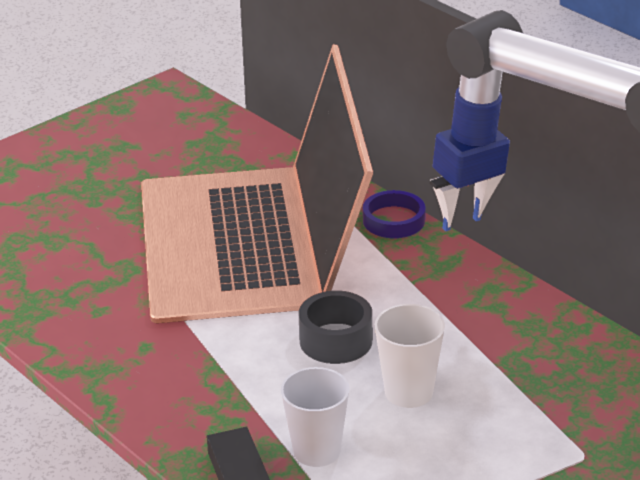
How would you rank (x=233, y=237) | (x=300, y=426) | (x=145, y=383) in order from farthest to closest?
(x=233, y=237) → (x=145, y=383) → (x=300, y=426)

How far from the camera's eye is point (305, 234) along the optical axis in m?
2.483

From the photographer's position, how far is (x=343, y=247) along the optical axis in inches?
90.52

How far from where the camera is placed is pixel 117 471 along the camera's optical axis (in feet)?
9.943

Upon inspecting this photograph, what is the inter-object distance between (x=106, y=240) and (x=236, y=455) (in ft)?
1.811

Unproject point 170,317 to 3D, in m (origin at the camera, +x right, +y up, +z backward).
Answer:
(-0.204, -0.106, -2.330)

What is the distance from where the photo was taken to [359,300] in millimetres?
2289

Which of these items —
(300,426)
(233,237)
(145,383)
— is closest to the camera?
(300,426)

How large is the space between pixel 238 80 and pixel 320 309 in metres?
1.951

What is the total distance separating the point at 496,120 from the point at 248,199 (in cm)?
55.3

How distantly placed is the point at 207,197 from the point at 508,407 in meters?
0.632

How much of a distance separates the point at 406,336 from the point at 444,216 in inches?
6.46

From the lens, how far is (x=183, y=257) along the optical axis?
8.011 ft

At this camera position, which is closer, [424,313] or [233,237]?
[424,313]

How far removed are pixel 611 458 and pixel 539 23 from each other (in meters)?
2.454

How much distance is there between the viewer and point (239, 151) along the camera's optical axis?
8.872ft

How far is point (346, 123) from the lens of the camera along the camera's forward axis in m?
2.375

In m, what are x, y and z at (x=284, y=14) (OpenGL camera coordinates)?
(-0.060, 0.383, -2.906)

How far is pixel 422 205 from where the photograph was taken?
2.523 metres

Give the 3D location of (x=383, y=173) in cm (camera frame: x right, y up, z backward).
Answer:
(10.7, 11.2, -287.0)

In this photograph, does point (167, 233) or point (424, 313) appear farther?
point (167, 233)

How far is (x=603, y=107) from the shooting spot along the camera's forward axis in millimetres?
2407

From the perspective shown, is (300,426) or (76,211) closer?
(300,426)
